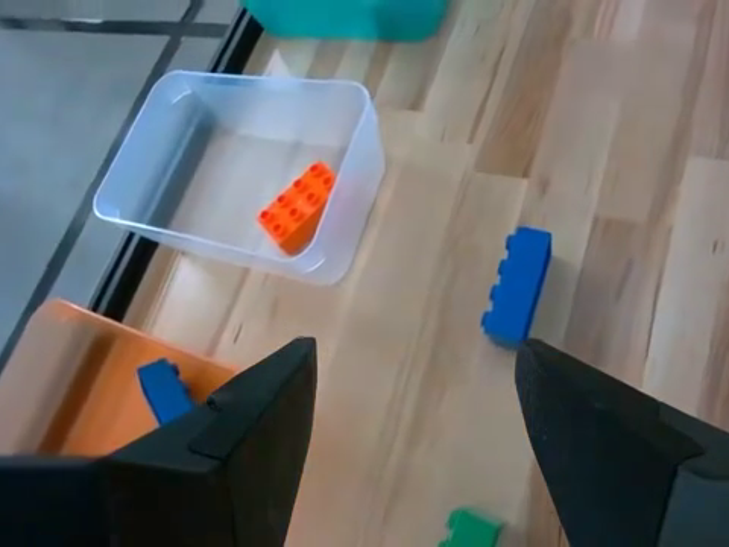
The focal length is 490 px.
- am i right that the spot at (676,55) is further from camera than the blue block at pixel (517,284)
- yes
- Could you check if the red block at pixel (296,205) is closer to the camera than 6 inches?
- no
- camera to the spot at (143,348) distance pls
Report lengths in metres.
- I'd estimate 0.374 metres.
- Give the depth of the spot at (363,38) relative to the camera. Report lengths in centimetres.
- Somewhere near 41.5 centimetres.
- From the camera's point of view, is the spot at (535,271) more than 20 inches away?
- no
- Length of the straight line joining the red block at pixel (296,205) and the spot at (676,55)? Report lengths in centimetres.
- Estimated: 27.3 centimetres.
